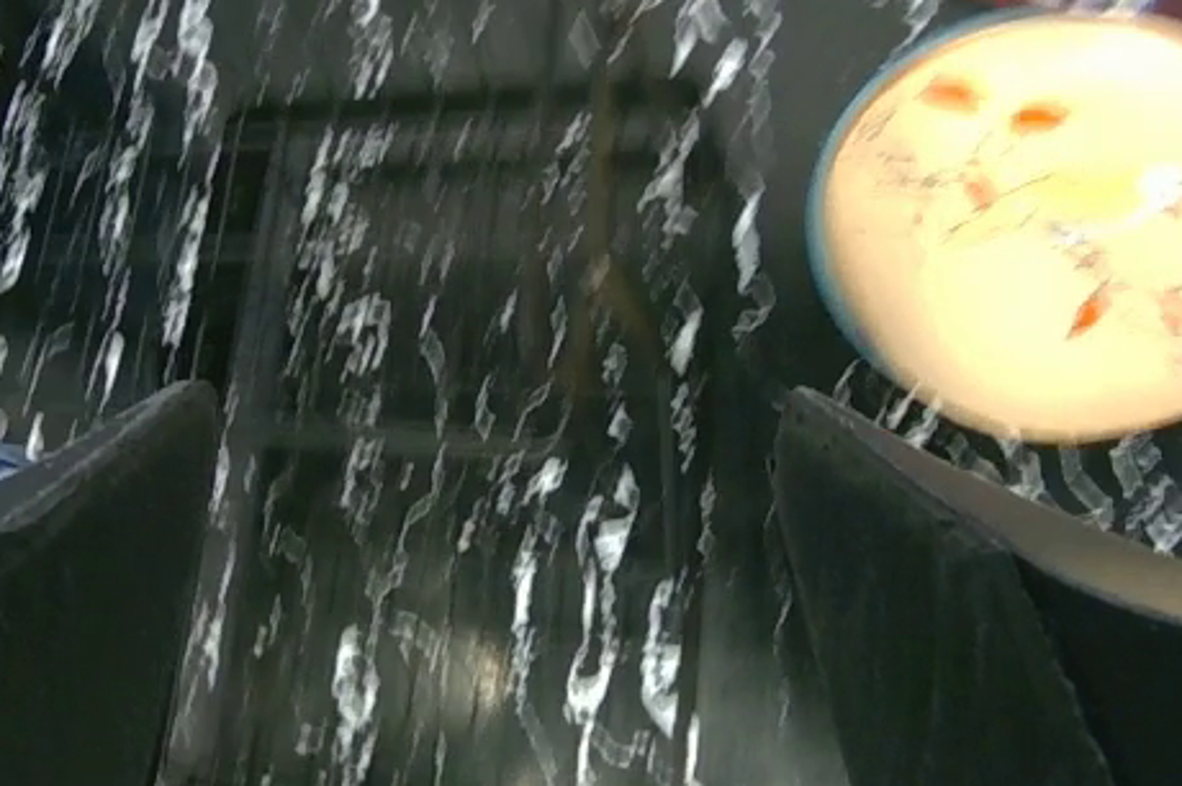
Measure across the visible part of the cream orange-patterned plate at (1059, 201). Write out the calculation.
True size ≈ 20.4 cm
Edge pixels: (1058, 16), (1058, 440)
Size in the image = 440 - 16 = 424 px
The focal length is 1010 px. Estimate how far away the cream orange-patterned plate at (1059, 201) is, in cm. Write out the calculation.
Distance from the camera = focal length × true size / size in the image = 1010 × 20.4 / 424 = 48.6 cm
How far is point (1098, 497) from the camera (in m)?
0.45
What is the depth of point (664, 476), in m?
0.52
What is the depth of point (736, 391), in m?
0.52
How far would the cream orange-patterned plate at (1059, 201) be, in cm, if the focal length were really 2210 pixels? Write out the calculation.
Distance from the camera = focal length × true size / size in the image = 2210 × 20.4 / 424 = 106.3 cm
